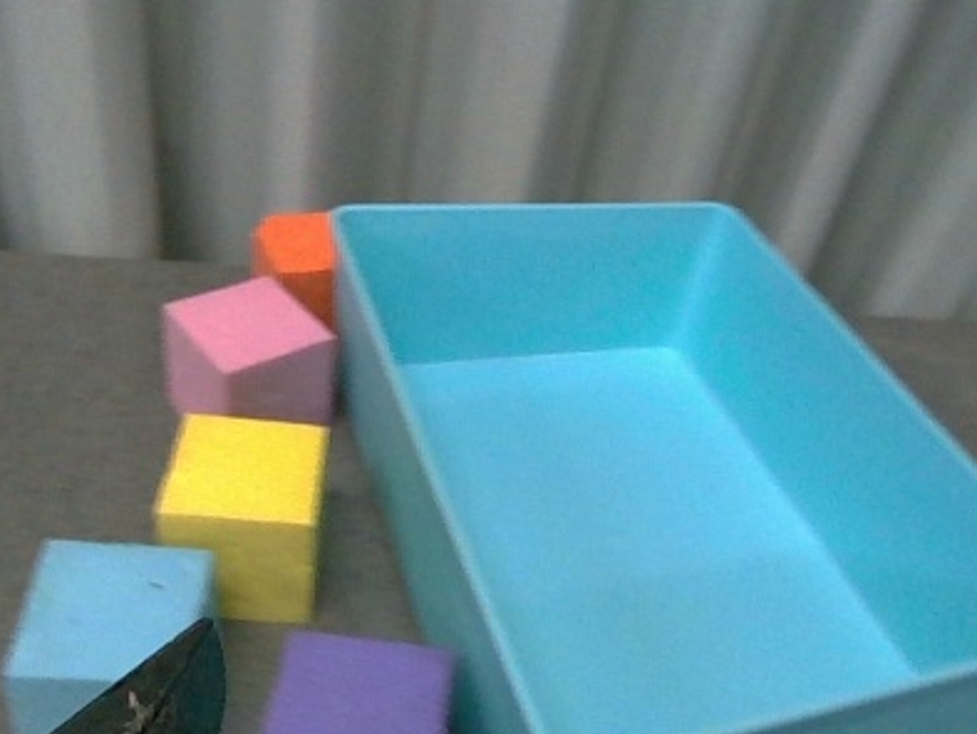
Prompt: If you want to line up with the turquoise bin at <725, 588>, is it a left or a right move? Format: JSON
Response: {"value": "right"}

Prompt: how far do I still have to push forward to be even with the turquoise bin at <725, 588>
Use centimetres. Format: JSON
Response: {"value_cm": 30.9}

